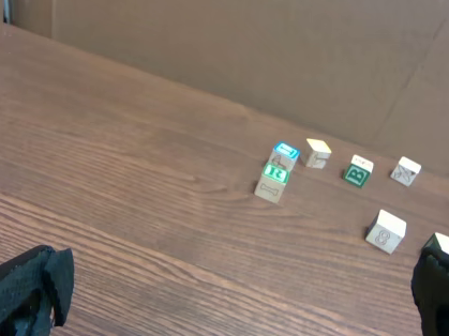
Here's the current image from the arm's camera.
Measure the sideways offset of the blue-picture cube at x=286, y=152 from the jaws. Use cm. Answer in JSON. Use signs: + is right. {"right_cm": 7.7}
